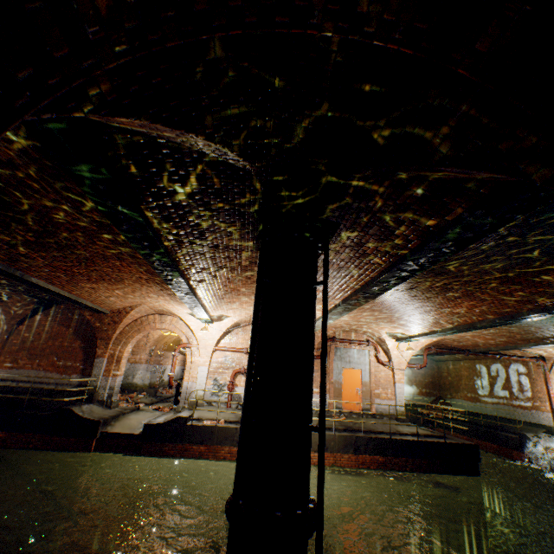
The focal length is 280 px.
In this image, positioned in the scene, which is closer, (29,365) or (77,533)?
(77,533)

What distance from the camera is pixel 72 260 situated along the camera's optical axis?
25.5 ft

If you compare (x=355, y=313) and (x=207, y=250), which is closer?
(x=207, y=250)

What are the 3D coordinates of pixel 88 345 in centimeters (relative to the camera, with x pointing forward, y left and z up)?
(1396, 949, -347)

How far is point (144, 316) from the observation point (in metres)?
14.7

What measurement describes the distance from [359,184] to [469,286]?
5491 mm

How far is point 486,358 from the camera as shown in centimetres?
2027

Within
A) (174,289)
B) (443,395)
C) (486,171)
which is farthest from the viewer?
(443,395)

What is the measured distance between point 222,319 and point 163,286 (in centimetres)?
520

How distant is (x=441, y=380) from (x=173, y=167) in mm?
28715

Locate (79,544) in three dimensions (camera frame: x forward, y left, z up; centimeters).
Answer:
(997, 712, -964)

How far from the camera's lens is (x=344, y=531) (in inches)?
425

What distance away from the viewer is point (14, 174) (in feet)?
13.6

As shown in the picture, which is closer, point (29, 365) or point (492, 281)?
point (492, 281)

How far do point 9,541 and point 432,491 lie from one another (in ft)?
52.3

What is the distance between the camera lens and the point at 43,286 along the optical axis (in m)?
9.12

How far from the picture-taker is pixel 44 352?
13648mm

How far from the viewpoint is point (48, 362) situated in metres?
13.5

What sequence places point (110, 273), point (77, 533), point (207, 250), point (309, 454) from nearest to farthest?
point (309, 454) → point (207, 250) → point (110, 273) → point (77, 533)

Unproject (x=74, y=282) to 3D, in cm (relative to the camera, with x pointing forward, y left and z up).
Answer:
(948, 694, -19)

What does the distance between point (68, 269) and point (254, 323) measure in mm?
7432

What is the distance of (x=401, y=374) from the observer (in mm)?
14938

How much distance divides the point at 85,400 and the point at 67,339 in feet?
10.9
